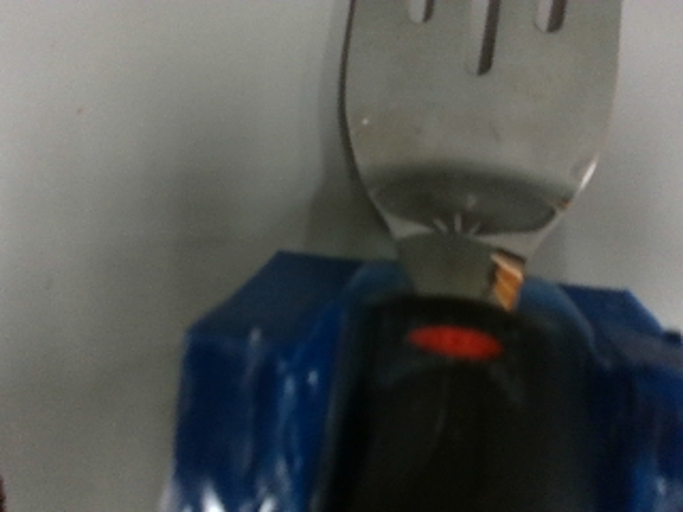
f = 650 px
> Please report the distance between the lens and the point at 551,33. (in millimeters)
Roughly 100 mm from the viewpoint.
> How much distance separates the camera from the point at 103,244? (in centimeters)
Around 11.0 cm.
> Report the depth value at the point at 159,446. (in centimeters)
Estimated at 10.5 cm.
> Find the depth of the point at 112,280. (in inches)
Its depth is about 4.3 in.
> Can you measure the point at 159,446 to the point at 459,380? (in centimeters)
Just about 6.1 cm.
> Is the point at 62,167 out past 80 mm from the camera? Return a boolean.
true
